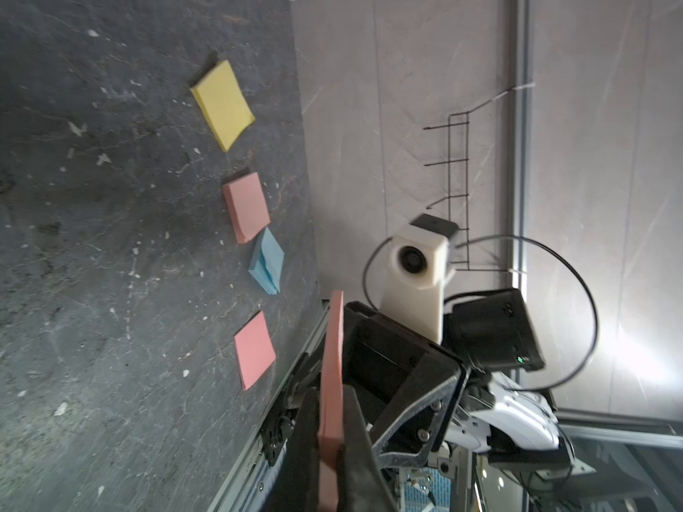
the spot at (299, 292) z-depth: 60.6 cm
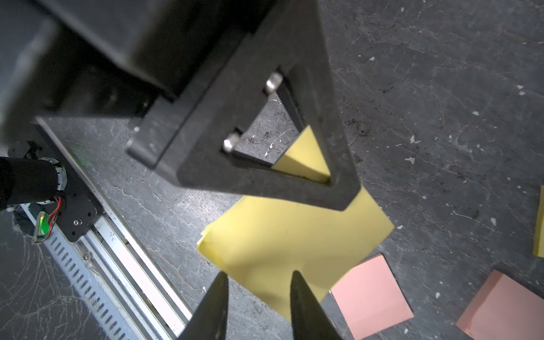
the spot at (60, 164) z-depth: 30.9 cm
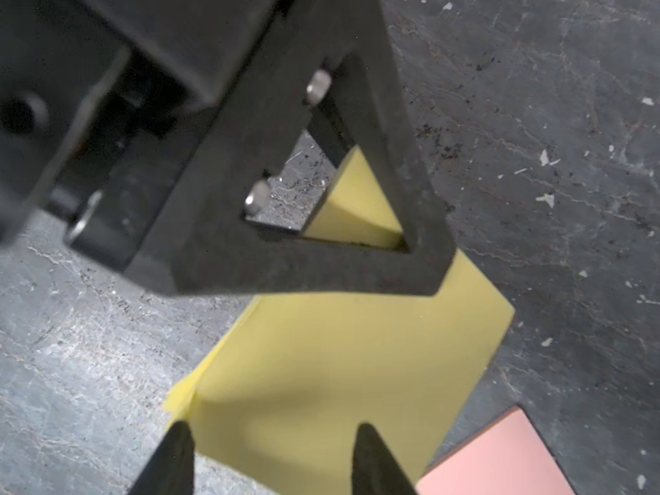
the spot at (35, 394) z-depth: 25.5 cm
